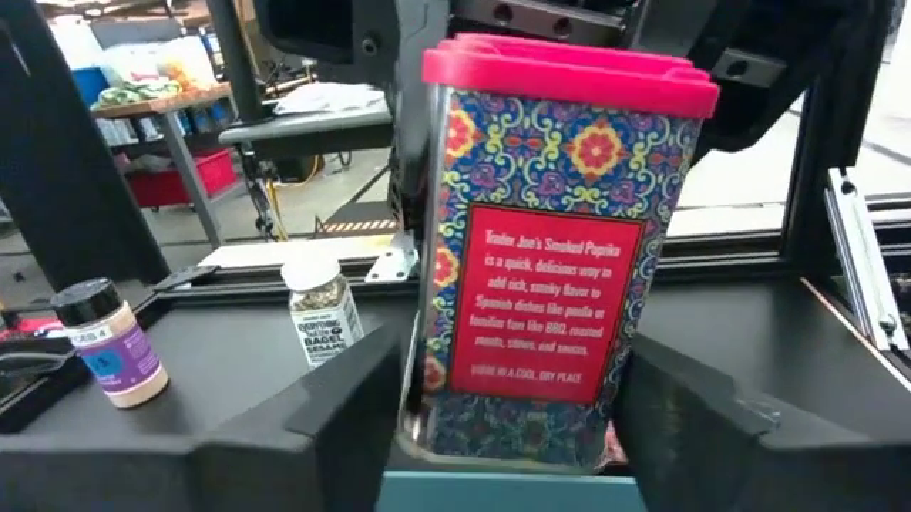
Tell me whether the jaws would still fall short of the white-capped jar at [320, 303] once pushed 140 mm along their axis. (Y/N)
Y
Tell me whether the jaws would still fall short of the lid at [83, 303] once pushed 100 mm along their axis. (Y/N)
Y
Which way is the lid at [83, 303] from the gripper, left or right?
Left
How far must I translate sideways so my jaws align with the white-capped jar at [320, 303]?
Left by 121 mm
